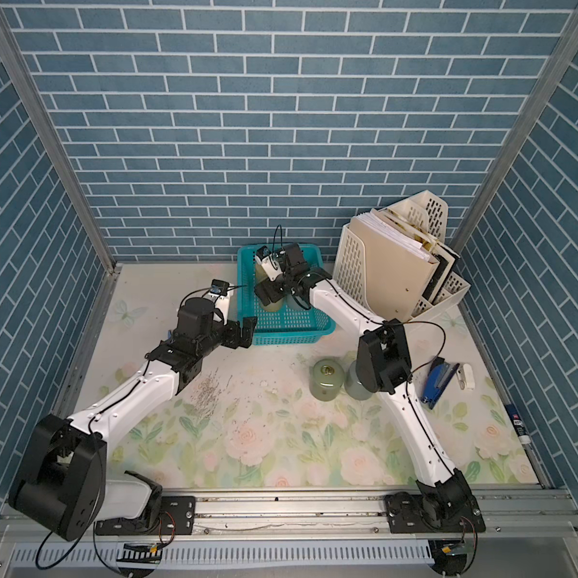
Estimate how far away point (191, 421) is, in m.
0.89
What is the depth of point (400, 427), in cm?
69.2
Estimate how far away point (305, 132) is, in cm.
92.4
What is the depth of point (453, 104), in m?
0.87
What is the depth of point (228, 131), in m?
0.92
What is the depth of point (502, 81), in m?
0.83
